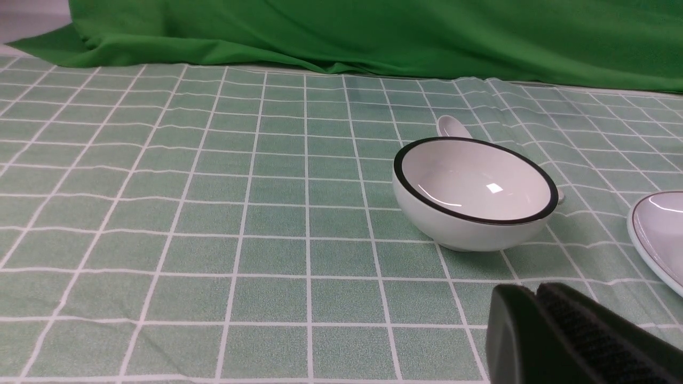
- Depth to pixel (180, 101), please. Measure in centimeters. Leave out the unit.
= 51.0
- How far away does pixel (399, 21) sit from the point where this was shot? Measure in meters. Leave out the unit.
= 0.599
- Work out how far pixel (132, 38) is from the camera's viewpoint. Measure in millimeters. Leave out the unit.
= 555
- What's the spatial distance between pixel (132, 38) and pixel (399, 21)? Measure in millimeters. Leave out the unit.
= 316
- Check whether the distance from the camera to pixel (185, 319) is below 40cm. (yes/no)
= yes
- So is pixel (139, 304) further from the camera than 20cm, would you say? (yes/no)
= yes
